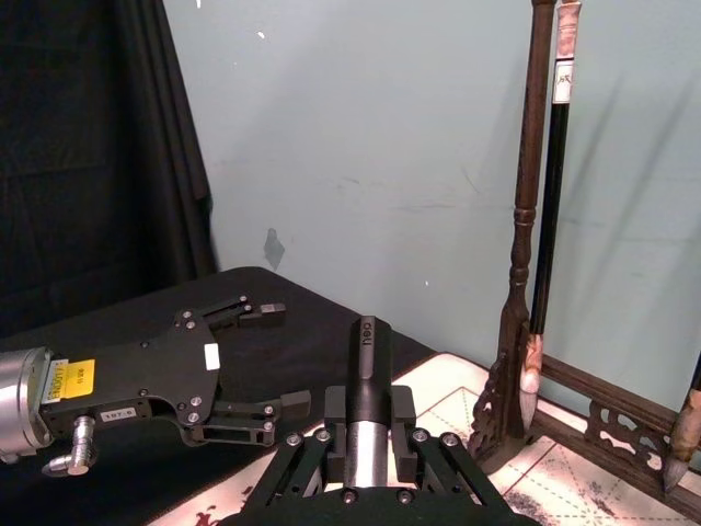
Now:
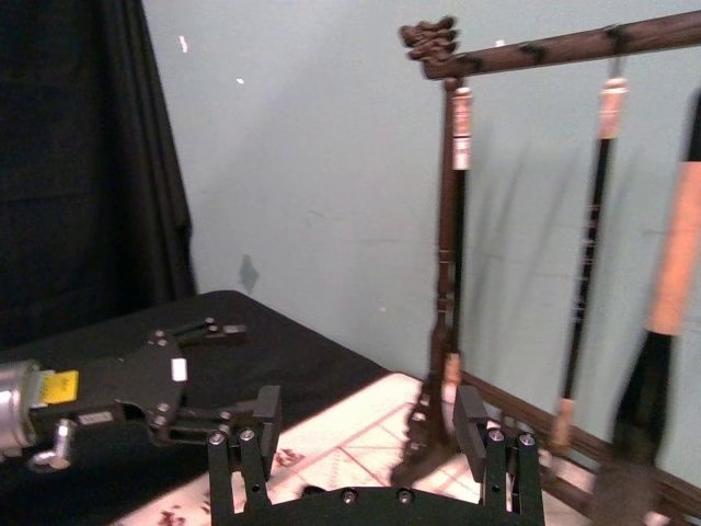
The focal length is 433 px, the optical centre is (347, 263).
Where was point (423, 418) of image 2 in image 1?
[490, 407]
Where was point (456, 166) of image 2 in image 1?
[556, 98]
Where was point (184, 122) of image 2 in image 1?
[200, 86]
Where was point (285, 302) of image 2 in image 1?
[315, 278]
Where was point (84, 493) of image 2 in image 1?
[111, 491]
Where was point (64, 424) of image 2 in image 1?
[82, 423]
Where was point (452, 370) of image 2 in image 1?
[535, 355]
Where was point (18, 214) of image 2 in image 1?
[30, 189]
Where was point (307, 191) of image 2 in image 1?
[339, 154]
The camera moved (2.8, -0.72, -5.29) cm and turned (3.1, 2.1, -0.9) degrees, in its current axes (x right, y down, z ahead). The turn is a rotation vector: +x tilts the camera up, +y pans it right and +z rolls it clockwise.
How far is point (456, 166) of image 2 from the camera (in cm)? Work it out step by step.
In image 1: (556, 98)
Lens distortion: small
With the camera's turn undone = (556, 98) rotated by (-3.1, -2.1, 0.9) degrees = (535, 130)
Disparity in x = 535 - 456 = 79 px
Pixels from centre = 535 - 347 = 188 px
Depth = (focal length * move right - pixels from centre * move ahead) / disparity = (433 * 2.8 - 188 * (-5.29)) / 79 = (1212.4 - (-994.52)) / 79 = 2206.92 / 79 = 27.9 cm
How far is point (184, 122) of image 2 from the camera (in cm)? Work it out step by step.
In image 1: (200, 86)
Lens distortion: small
With the camera's turn undone = (200, 86) rotated by (-3.1, -2.1, 0.9) degrees = (188, 108)
Disparity in y = 108 - 122 = -14 px
Pixels from centre = 108 - 263 = -155 px
Depth = (focal length * move down - pixels from centre * move ahead) / disparity = (433 * (-0.72) - (-155) * (-5.29)) / (-14) = (-311.76 - 819.95) / (-14) = -1131.71 / (-14) = 80.8 cm
